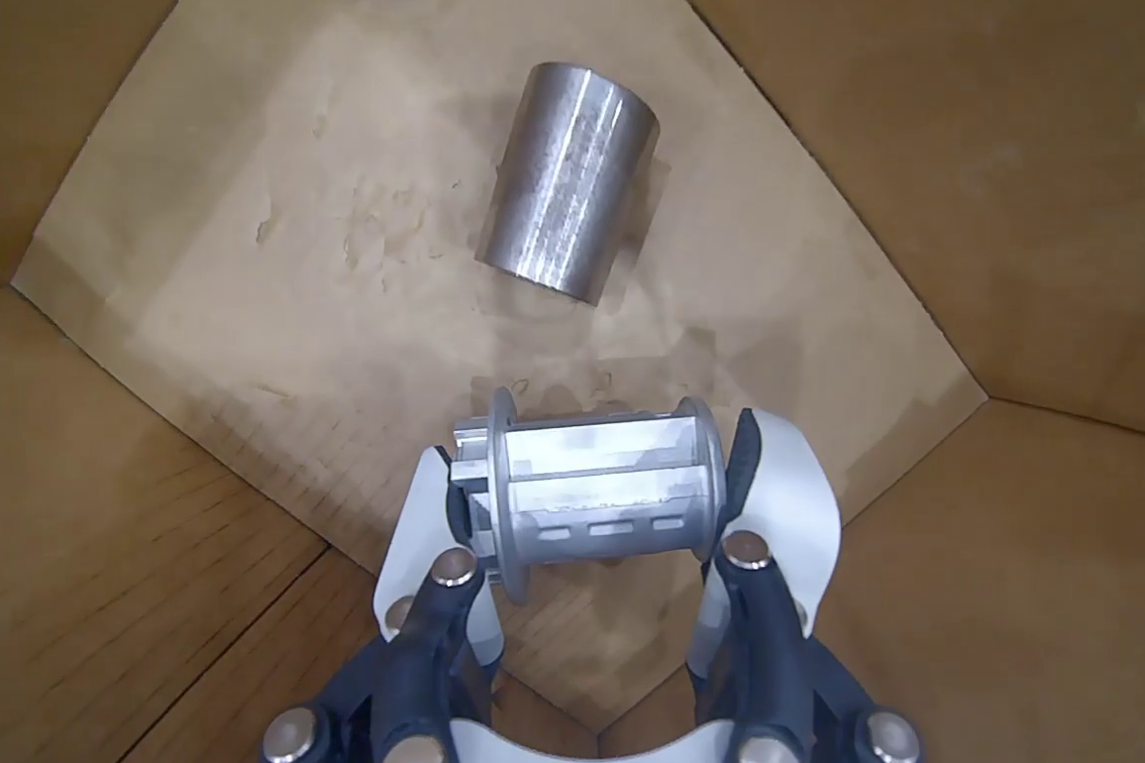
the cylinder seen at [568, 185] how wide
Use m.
0.039 meters
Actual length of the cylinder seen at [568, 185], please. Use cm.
5.5 centimeters
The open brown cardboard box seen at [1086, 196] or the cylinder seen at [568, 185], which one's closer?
the open brown cardboard box
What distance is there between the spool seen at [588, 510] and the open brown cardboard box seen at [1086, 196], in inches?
4.7 inches
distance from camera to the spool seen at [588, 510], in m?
0.107 meters
